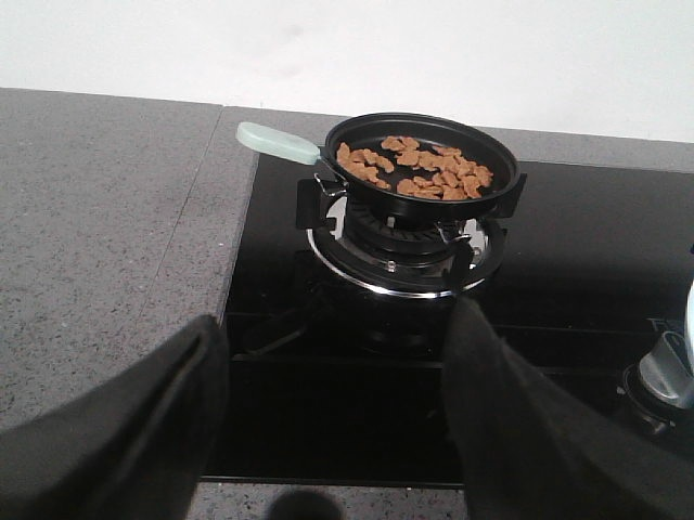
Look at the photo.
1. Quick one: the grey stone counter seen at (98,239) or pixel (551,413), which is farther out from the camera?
The grey stone counter seen at (98,239).
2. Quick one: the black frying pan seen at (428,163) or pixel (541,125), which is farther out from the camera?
Pixel (541,125).
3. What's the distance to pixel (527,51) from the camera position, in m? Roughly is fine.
0.67 metres.
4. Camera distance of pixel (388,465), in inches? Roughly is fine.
12 inches.
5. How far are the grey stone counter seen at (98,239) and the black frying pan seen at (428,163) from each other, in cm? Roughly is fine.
30 centimetres.
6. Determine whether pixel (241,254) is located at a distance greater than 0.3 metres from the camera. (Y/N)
Y.
